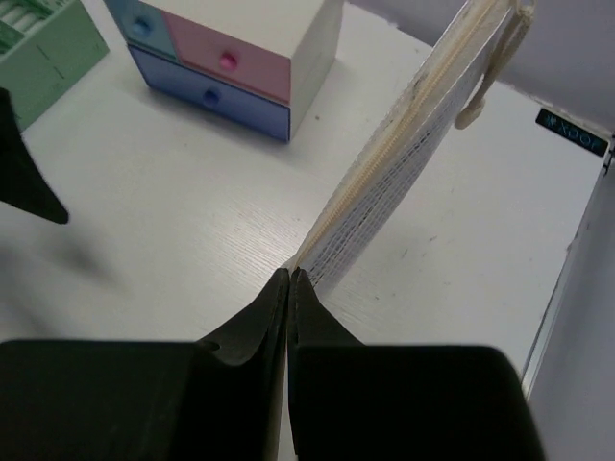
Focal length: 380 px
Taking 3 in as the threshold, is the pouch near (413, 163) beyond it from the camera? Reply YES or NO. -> YES
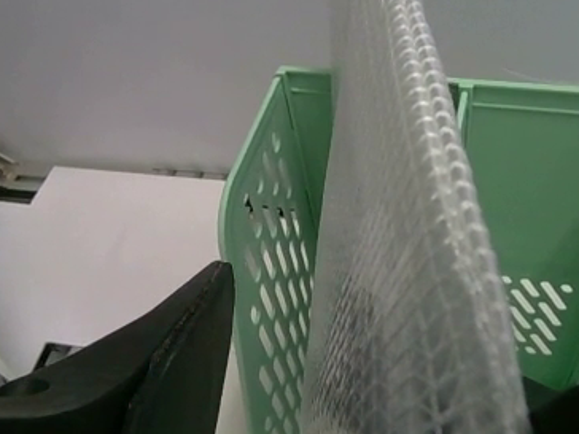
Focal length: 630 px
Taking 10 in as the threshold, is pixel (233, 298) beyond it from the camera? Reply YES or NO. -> NO
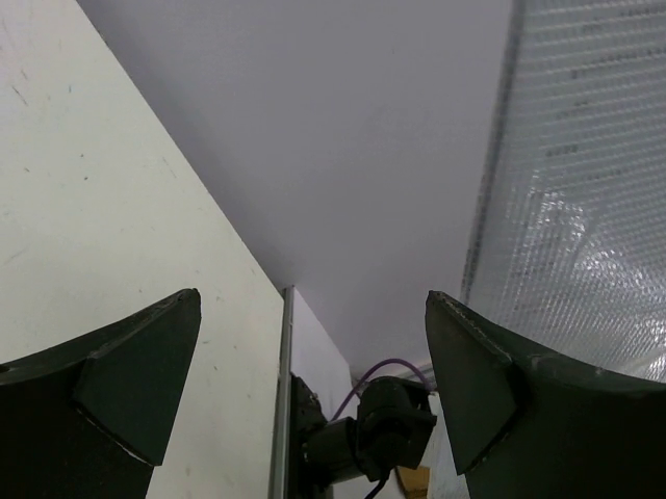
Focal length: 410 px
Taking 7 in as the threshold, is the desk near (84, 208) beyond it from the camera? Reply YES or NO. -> YES
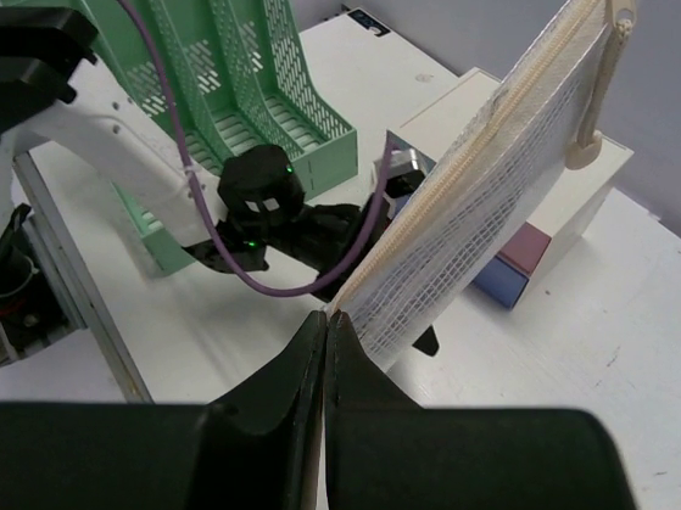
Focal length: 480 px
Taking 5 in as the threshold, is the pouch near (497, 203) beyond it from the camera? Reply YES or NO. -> YES
